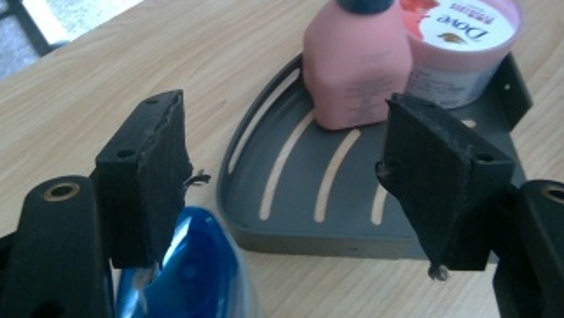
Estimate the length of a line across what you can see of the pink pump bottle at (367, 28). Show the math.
Physical size ≈ 6.3 cm
Endpoints: (310, 23), (404, 32)
Size in pixels = sqrt((404 - 310)^2 + (32 - 23)^2) = 94 px
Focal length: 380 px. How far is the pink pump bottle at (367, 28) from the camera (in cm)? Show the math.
Depth = focal length * physical size / size in pixels = 380 * 6.3 / 94 = 25.5 cm
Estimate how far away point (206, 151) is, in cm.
32.0
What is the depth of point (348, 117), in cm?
29.7
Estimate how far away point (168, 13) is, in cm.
43.7
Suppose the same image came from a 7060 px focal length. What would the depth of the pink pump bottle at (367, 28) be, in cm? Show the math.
Depth = focal length * physical size / size in pixels = 7060 * 6.3 / 94 = 473.2 cm
